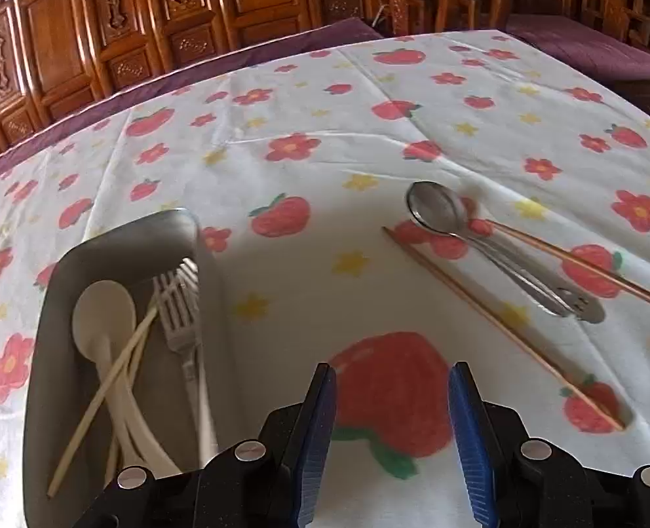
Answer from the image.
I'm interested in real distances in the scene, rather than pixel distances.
<question>Could you work out the distance between pixel (x=580, y=377) and pixel (x=394, y=137)?</question>
<answer>11.1 inches</answer>
<question>Find the distance between pixel (x=580, y=377) and the camera.</question>
<answer>7.3 inches</answer>
<question>Tell me the distance between pixel (x=523, y=417) and pixel (x=533, y=171).</question>
<answer>8.9 inches</answer>
<question>Looking at this photo, is pixel (x=284, y=115) or pixel (x=641, y=7) farther from where the picture was taken?</question>
<answer>pixel (x=641, y=7)</answer>
<question>What is the depth value of pixel (x=523, y=417)?</question>
<answer>7.1 inches</answer>
<question>Pixel (x=296, y=85) is less than 40 inches from camera, true?</question>
<answer>yes</answer>
